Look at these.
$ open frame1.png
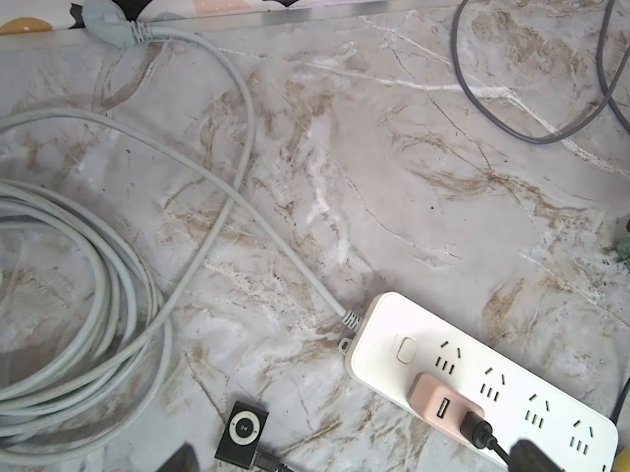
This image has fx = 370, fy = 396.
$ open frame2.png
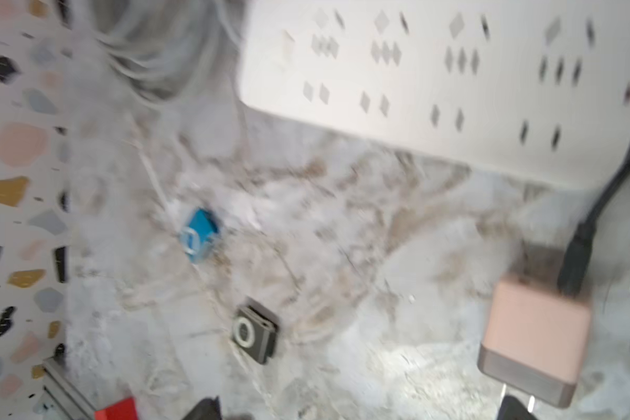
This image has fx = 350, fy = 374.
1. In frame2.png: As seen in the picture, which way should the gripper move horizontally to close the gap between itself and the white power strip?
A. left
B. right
B. right
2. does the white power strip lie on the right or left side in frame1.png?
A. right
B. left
A. right
